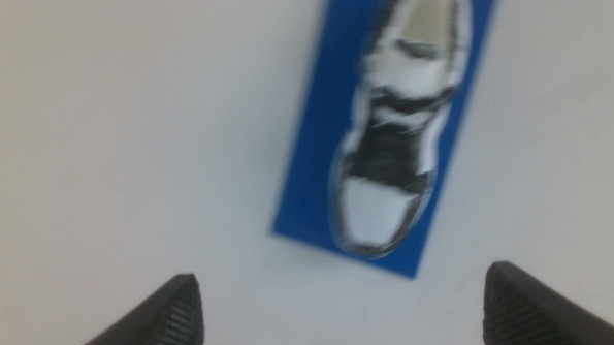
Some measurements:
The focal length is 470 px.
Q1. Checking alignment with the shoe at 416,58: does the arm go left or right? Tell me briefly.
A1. I'm going with right.

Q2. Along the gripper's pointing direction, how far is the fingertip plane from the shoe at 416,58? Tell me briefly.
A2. The shoe at 416,58: 12.4 cm.

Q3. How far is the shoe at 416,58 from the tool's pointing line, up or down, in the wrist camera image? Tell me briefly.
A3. Estimate: 5.0 cm up.

